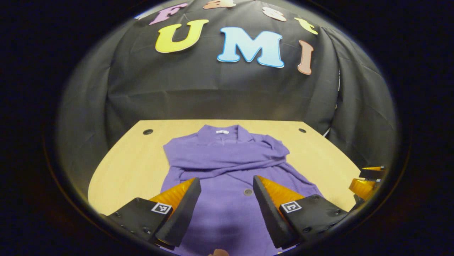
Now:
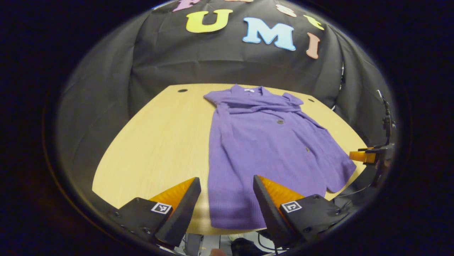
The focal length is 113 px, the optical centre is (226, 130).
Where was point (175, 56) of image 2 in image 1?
[144, 85]
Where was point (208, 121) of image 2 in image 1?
[155, 192]
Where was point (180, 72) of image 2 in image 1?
[150, 104]
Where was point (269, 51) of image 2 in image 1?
[251, 71]
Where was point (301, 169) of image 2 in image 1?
out of view
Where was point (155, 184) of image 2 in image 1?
out of view
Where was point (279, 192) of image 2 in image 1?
on the gripper
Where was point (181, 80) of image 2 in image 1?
[151, 115]
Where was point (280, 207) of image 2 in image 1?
on the gripper
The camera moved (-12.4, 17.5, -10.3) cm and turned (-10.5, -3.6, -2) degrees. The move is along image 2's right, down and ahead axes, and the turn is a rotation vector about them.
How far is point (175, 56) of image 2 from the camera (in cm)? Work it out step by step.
In image 1: (144, 85)
Lens distortion: too large to triangulate
Depth by eye ≈ 62.8 cm
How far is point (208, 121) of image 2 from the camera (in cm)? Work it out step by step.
In image 1: (155, 192)
Lens distortion: too large to triangulate
Depth by eye ≈ 36.6 cm
